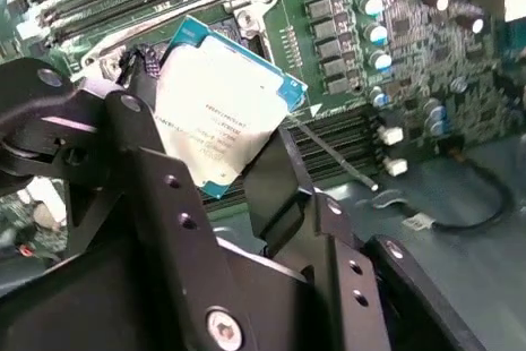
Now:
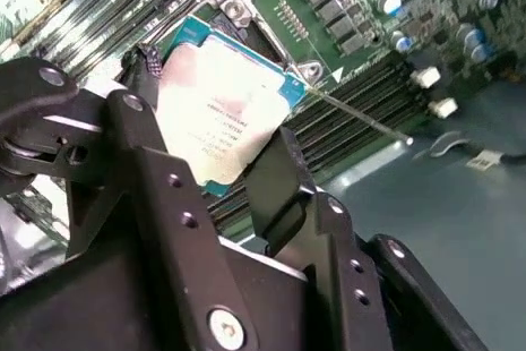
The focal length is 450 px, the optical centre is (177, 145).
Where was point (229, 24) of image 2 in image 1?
[235, 31]
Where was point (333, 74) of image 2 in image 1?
[311, 107]
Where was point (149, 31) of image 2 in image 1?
[158, 12]
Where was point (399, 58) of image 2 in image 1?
[373, 111]
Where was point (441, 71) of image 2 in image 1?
[404, 134]
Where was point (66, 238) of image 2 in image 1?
hidden
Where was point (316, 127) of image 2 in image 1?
hidden
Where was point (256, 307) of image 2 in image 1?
on the gripper
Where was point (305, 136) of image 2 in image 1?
hidden
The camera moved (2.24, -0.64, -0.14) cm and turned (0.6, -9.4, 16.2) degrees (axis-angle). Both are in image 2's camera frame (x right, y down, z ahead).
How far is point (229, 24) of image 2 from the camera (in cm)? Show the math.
Match in image 1: (235, 31)
Lens distortion: small
Corrected for the turn = (235, 31) rotated by (-0.6, 9.4, -16.2) degrees = (276, 10)
Shift in x = 276 - 229 = 47 px
Pixels from centre = 276 - 177 = 99 px
Depth = (focal length * move right - pixels from centre * move ahead) / shift = (450 * 2.24 - 99 * (-0.14)) / 47 = (1008 - (-13.86)) / 47 = 1021.86 / 47 = 21.7 cm
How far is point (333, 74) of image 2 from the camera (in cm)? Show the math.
Match in image 1: (311, 107)
Lens distortion: small
Corrected for the turn = (311, 107) rotated by (-0.6, 9.4, -16.2) degrees = (378, 61)
Shift in x = 378 - 333 = 45 px
Pixels from centre = 378 - 177 = 201 px
Depth = (focal length * move right - pixels from centre * move ahead) / shift = (450 * 2.24 - 201 * (-0.14)) / 45 = (1008 - (-28.14)) / 45 = 1036.14 / 45 = 23.0 cm
